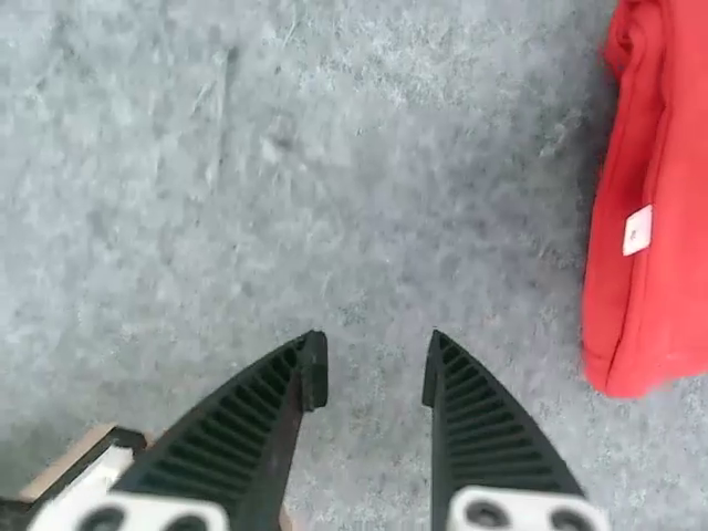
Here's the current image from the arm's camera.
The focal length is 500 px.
is the spot at pixel (678, 131) further away than 30 cm from cam
Options: No | Yes
Answer: No
How far back from the lens is the red shirt at (653, 210)?
Options: 4.0 cm | 18.6 cm | 8.7 cm
Answer: 18.6 cm
What's farther from the viewpoint: the spot at pixel (326, 162) or the spot at pixel (146, 506)?
Options: the spot at pixel (146, 506) | the spot at pixel (326, 162)
Answer: the spot at pixel (326, 162)
Quick one: depth of the spot at pixel (39, 335)?
Options: 38.4 cm | 21.3 cm
Answer: 21.3 cm
What's the distance to the spot at pixel (302, 167) from the camera position?
Options: 31.9 cm | 20.3 cm
Answer: 20.3 cm
